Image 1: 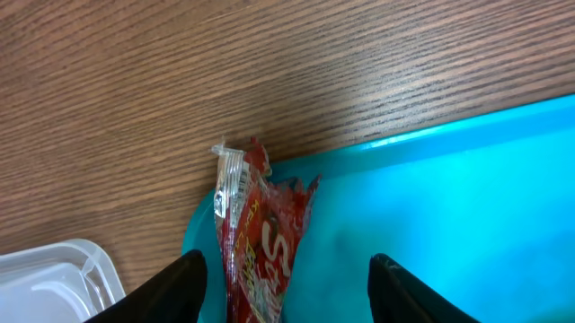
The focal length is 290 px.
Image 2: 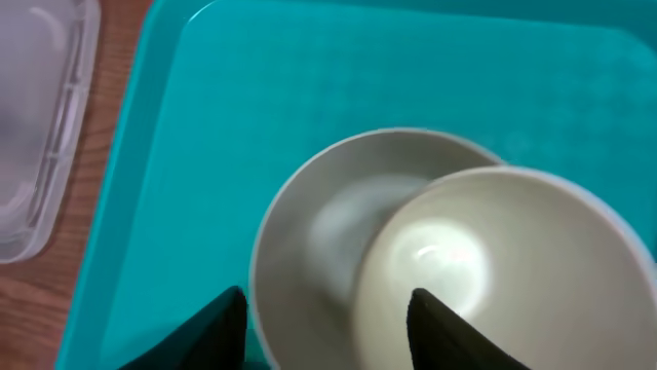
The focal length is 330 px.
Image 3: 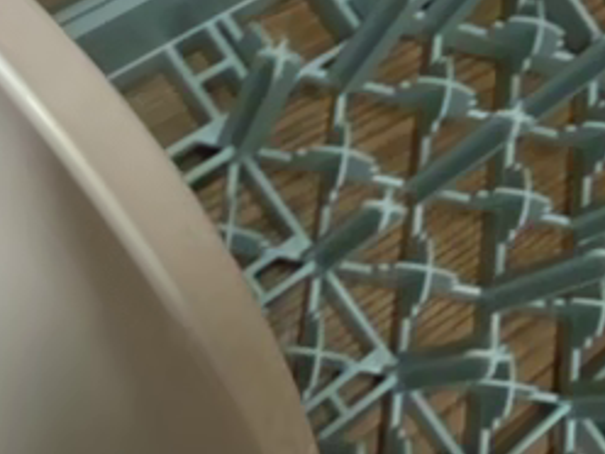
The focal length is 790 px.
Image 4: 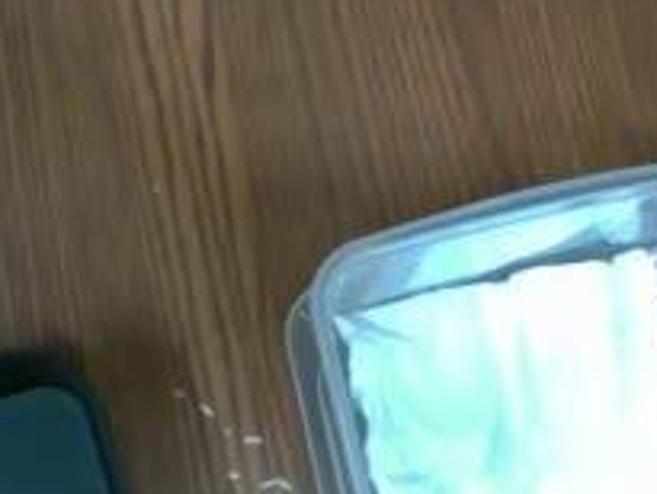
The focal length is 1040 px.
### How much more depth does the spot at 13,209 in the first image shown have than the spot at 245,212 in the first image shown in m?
Around 0.081 m, I think.

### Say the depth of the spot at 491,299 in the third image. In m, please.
I'd say 0.307 m.

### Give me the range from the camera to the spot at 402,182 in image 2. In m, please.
I'd estimate 0.161 m.

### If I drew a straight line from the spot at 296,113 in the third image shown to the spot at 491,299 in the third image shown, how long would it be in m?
Approximately 0.106 m.

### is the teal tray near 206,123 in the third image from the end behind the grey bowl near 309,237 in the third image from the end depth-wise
yes

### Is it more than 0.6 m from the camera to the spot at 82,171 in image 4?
no

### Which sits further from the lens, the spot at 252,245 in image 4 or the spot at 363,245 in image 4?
The spot at 252,245 in image 4 is further.

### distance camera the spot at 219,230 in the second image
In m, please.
I'd estimate 0.192 m.

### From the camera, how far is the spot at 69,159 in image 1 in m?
0.163 m.

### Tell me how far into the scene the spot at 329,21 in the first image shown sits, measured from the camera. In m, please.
0.136 m from the camera.

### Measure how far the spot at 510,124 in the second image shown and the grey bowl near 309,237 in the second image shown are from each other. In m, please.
Looks like 0.119 m.

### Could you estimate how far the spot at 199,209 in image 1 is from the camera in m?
0.142 m, roughly.

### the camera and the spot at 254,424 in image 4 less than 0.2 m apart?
no

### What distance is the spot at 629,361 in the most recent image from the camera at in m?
The depth is 0.413 m.

